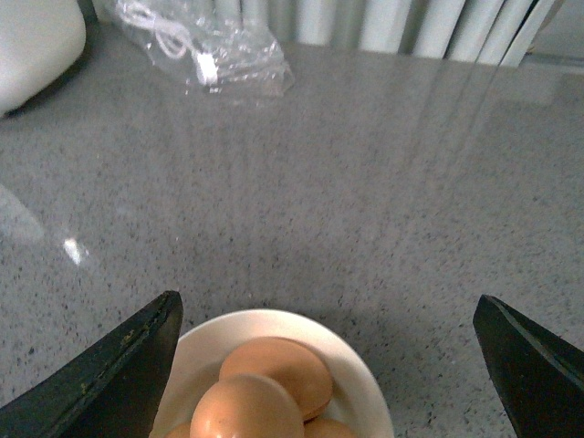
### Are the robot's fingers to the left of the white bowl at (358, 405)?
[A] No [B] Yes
B

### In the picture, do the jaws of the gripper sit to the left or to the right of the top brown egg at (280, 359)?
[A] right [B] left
A

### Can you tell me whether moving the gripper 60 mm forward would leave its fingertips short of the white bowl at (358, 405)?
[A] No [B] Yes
A

